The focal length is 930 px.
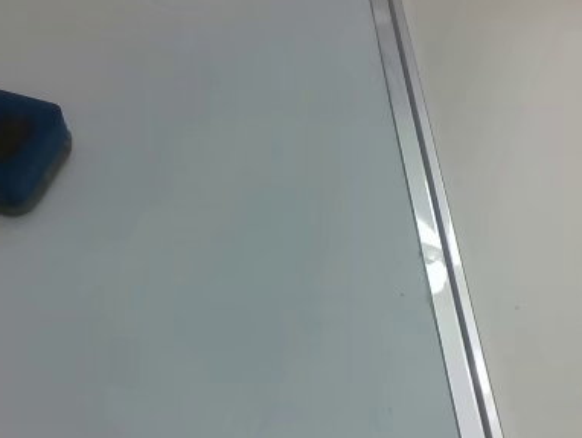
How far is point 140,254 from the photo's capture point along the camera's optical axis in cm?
43.1

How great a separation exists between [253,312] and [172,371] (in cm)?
4.6

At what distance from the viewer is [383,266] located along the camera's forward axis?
0.434 meters

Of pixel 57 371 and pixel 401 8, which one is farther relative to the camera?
pixel 401 8

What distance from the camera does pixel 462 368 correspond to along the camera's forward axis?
1.320 feet

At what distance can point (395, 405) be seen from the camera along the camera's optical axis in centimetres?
38.8

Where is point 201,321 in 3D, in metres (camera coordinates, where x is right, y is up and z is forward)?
(-0.040, -0.045, 0.409)

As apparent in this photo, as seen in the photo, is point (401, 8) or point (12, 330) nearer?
point (12, 330)

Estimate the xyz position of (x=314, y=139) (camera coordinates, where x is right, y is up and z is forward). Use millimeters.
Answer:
(12, 41, 483)

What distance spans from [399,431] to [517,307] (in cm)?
8.8

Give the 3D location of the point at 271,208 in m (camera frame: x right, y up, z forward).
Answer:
(-0.009, 0.005, 0.453)

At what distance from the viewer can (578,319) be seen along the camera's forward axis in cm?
42.5

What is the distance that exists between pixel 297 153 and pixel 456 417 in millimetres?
161

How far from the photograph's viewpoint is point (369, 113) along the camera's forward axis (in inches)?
19.59

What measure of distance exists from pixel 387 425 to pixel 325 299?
0.066 metres

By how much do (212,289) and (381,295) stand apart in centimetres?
7.7

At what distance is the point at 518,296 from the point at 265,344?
121 mm

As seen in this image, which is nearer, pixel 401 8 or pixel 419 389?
pixel 419 389

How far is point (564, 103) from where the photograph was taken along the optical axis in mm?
517

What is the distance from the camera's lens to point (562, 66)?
21.14 inches

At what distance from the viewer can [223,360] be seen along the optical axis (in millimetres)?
397
